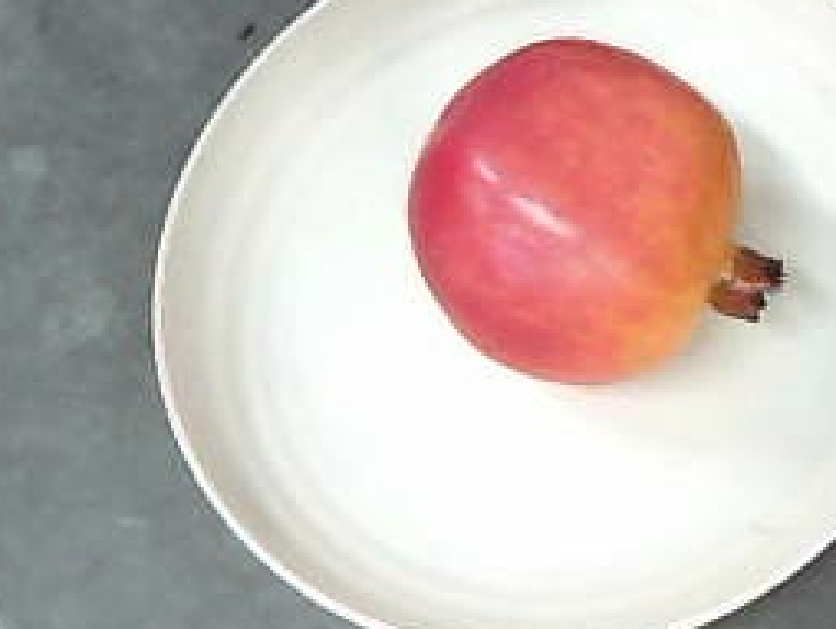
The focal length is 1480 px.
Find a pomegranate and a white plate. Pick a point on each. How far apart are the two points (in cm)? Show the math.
Pomegranate: at (574, 192), depth ~ 31.1 cm
White plate: at (478, 508), depth ~ 37.3 cm
Offset across the image ~ 6.9 cm
Depth offset = 37.3 - 31.1 = 6.2 cm
Distance = sqrt(offset across the image**2 + depth offset**2) = sqrt(6.9**2 + 6.2**2) = 9.3 cm
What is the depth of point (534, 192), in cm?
31.1
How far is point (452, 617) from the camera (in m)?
0.35
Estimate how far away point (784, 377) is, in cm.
37.1
